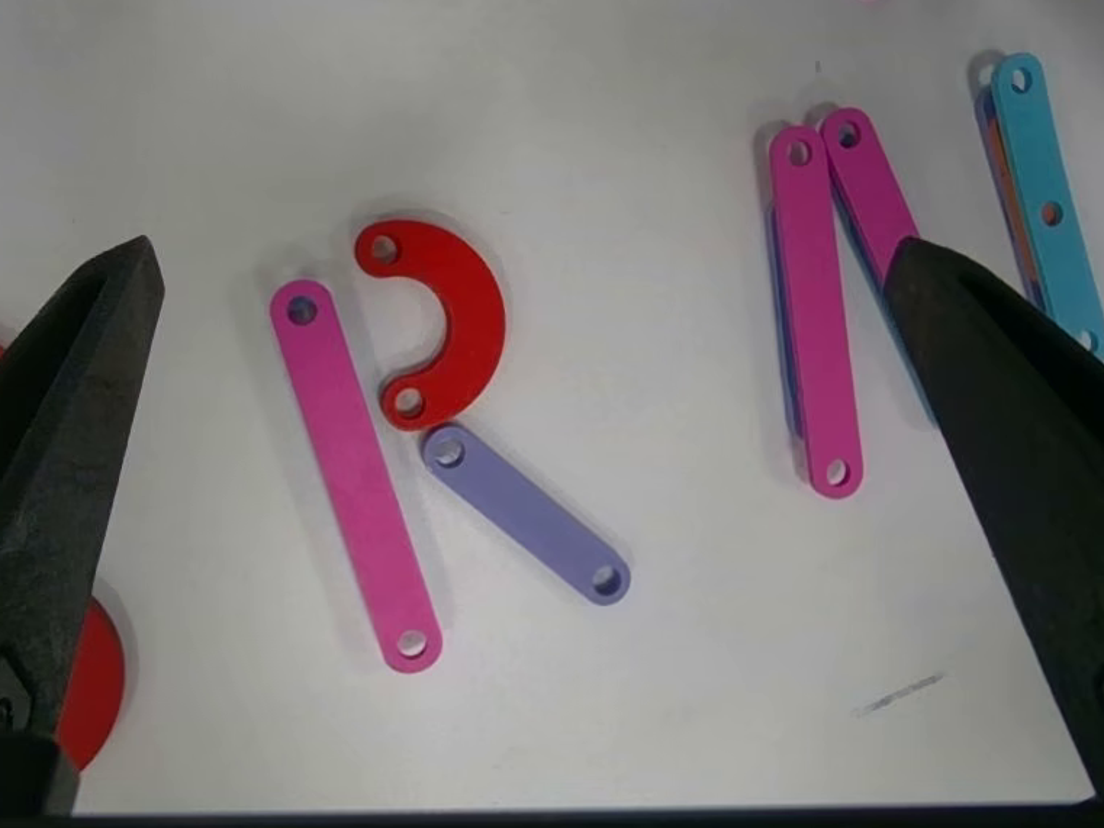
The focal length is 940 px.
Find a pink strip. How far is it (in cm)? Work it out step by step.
Position in the image: (302, 311)
Edge pixels: (293, 283), (419, 671)
Size in pixels = √((419 - 293)² + (671 - 283)²) = 408 px
Real size ≈ 13.0 cm
Depth = focal length · real size / size in pixels = 940 · 13.0 / 408 = 30.0 cm
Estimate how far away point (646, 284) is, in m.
0.323
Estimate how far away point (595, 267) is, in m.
0.319
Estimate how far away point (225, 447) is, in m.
0.299
